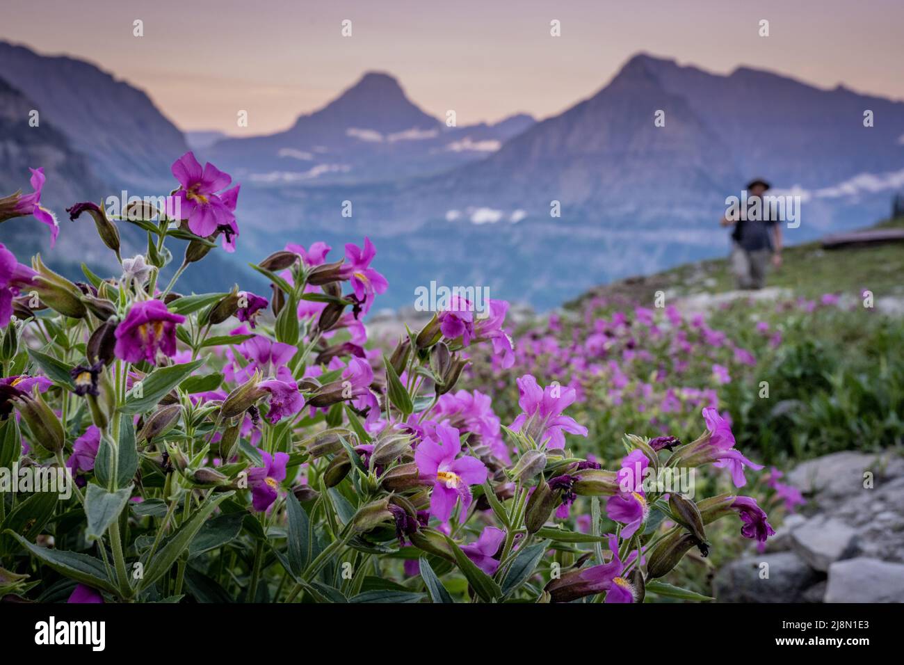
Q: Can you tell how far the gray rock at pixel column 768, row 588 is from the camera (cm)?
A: 296 cm.
